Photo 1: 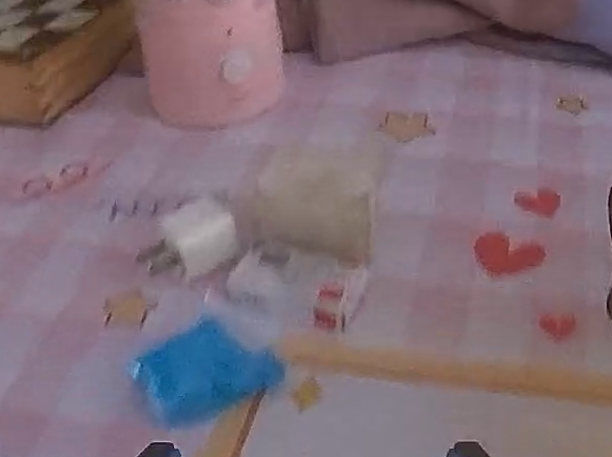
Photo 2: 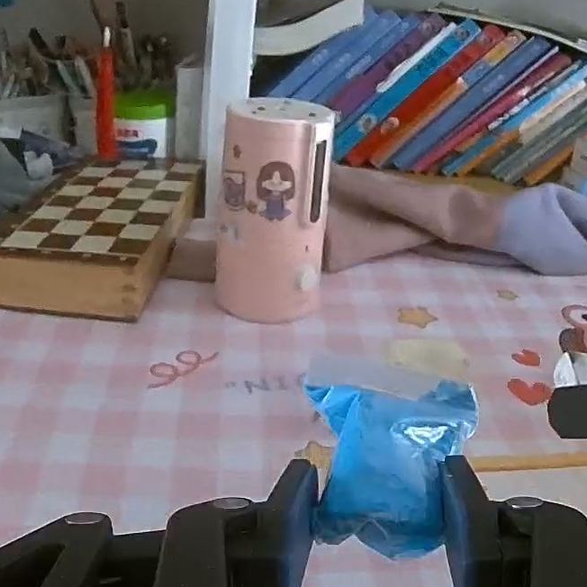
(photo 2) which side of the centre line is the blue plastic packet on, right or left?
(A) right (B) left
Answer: A
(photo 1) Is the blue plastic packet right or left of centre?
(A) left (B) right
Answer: A
